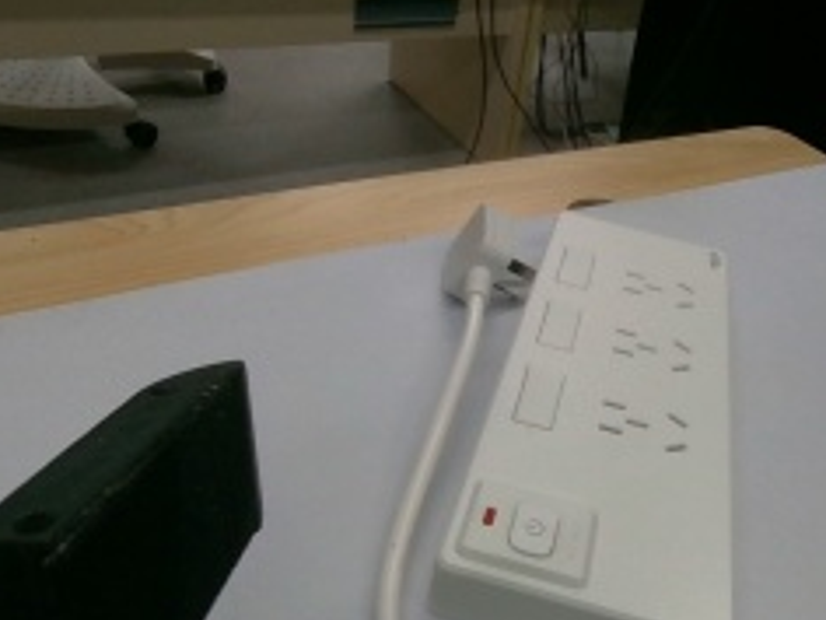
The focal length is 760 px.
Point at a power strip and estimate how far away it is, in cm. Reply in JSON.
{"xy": [586, 551], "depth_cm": 22.0}
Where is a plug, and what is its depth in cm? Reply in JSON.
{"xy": [484, 243], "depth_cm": 32.6}
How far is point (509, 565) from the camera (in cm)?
21.3
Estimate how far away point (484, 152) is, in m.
1.801
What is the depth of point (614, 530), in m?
0.229
